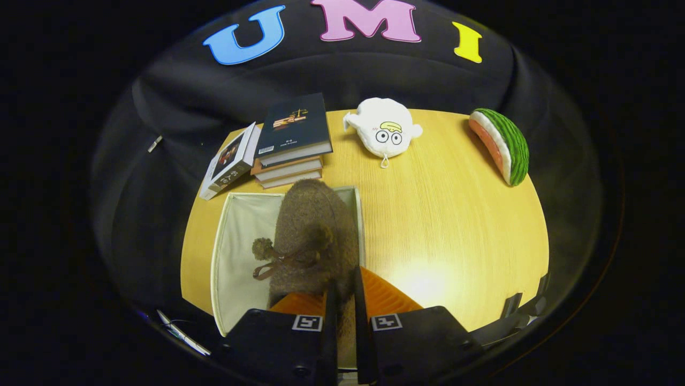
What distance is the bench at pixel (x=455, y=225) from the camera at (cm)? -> ~32.6 centimeters.
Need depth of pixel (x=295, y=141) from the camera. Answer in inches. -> ~12.9 inches.
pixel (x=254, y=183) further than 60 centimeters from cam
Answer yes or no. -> No.
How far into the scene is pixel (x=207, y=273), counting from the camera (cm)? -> ~31.0 centimeters.
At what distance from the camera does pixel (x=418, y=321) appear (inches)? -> ~2.3 inches.
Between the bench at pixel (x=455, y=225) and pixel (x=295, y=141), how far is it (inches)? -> ~15.5 inches.
